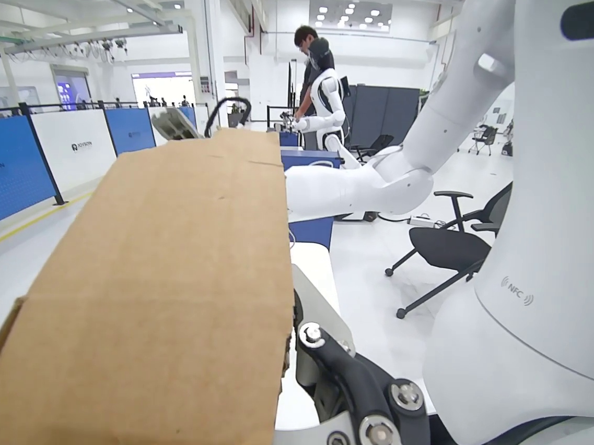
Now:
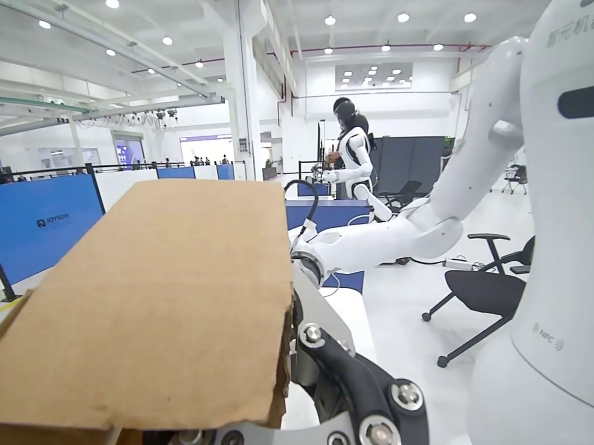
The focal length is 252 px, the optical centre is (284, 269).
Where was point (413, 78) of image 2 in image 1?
[392, 22]
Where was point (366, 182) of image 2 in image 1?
[338, 133]
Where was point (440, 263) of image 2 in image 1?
[405, 221]
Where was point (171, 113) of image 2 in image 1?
[119, 44]
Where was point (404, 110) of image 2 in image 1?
[380, 57]
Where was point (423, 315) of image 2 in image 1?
[386, 270]
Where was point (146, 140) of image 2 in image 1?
[92, 76]
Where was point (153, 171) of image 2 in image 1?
[100, 112]
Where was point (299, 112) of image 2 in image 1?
[269, 50]
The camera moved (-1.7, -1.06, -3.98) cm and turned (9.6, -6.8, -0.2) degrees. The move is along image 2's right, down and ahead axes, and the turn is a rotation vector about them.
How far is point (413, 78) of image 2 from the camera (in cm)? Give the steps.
In image 1: (392, 22)
Lens distortion: too large to triangulate
Estimated depth ~ 629.9 cm
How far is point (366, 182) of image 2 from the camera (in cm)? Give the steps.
In image 1: (338, 133)
Lens distortion: small
With the camera's turn undone = (338, 133) rotated by (-9.6, 6.8, 0.2) degrees = (366, 180)
Disparity in y = 180 - 182 = -2 px, too small to triangulate
Estimated depth ~ 253.0 cm
